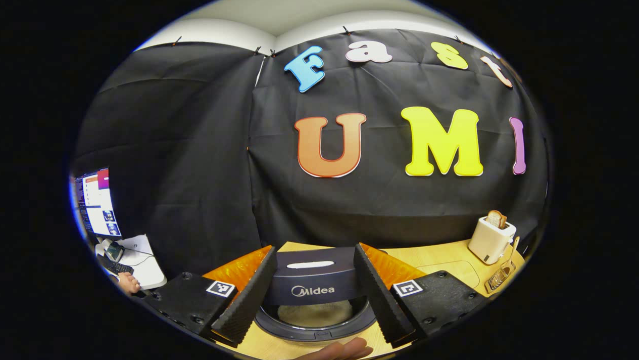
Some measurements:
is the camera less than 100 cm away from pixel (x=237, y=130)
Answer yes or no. Yes.
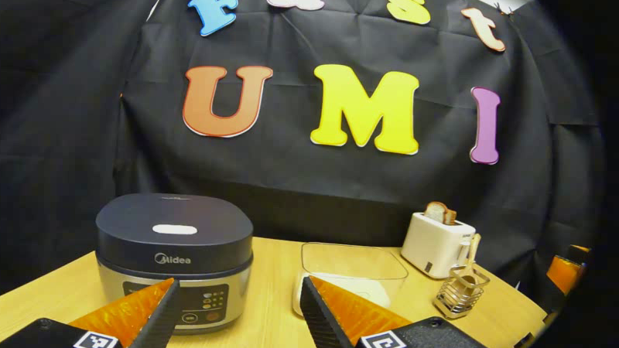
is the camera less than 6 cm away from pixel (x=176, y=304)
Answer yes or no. No.
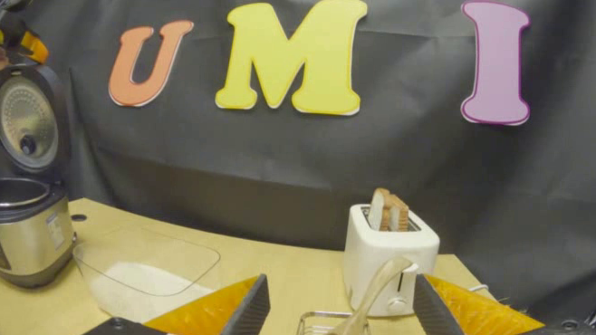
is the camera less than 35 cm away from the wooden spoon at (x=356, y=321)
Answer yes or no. Yes.
